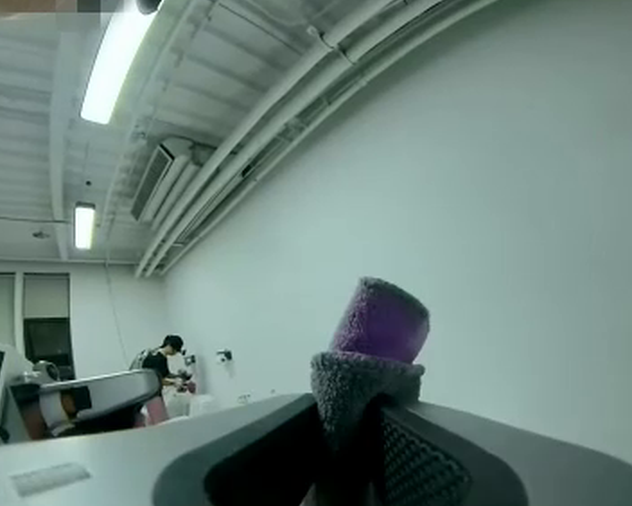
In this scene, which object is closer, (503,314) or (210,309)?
(503,314)

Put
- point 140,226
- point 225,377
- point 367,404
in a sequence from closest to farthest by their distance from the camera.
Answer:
point 367,404 < point 225,377 < point 140,226

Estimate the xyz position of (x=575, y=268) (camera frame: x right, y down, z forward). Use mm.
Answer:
(1077, 56, 842)

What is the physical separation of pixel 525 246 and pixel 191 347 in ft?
13.552

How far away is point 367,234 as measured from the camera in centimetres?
164.7

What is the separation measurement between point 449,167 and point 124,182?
3150 millimetres

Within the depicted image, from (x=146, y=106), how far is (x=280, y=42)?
45.65 inches

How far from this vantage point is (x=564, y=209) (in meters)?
0.886

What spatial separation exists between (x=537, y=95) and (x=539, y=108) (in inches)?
2.88

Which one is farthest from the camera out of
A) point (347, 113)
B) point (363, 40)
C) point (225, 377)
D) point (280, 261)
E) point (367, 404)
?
point (225, 377)

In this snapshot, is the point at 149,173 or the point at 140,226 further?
the point at 140,226

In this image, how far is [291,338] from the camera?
2.099 metres

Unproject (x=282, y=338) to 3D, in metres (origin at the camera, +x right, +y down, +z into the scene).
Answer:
(-0.281, 0.700, 2.180)

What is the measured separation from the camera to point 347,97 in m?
1.670

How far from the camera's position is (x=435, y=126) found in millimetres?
1356

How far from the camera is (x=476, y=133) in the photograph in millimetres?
1186

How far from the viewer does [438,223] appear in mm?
1318

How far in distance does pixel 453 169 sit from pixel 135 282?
518.2 centimetres

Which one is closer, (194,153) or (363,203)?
(363,203)

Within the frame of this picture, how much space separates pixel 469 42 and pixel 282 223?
6.057 feet

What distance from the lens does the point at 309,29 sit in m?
1.230

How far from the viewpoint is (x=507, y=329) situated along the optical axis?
103.0 centimetres

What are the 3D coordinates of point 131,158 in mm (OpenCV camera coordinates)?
(-1817, -924, 2377)
